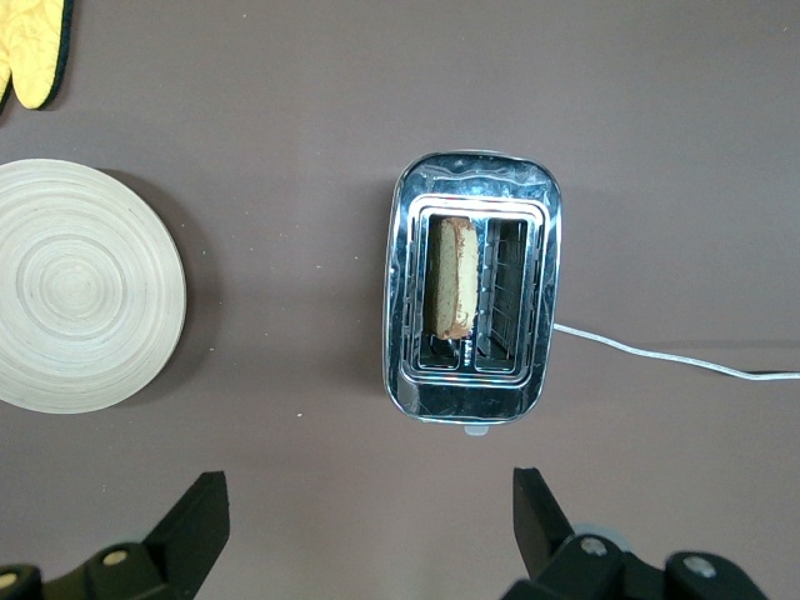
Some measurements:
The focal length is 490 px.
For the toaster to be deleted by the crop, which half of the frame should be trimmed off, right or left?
Right.

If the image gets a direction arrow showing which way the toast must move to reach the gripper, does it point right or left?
Left.

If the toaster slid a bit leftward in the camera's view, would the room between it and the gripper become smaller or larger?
Smaller.

